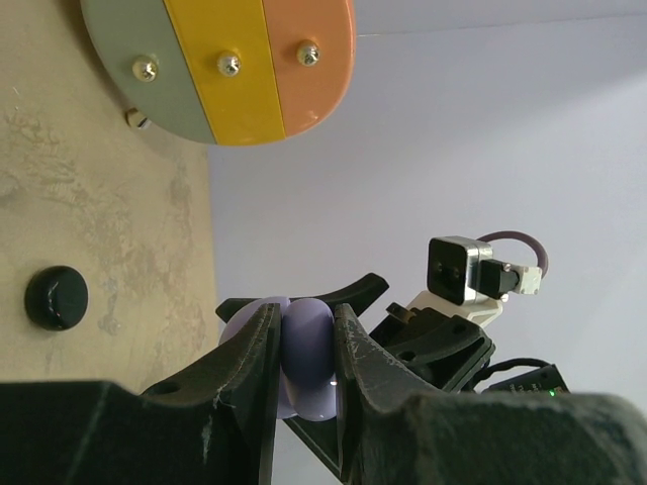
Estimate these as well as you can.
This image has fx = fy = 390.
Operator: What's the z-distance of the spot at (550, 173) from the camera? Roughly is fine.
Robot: Roughly 0.79m from the viewpoint.
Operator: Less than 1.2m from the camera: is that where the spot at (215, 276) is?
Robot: yes
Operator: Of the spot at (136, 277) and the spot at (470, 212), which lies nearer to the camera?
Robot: the spot at (136, 277)
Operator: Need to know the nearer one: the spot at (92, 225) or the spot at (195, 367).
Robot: That's the spot at (195, 367).
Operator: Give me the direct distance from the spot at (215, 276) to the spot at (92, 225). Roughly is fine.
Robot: My estimate is 0.38m.
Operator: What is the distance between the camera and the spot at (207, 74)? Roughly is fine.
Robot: I'd estimate 0.37m.
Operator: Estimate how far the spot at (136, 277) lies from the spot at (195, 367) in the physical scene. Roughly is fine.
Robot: Somewhere around 0.40m.
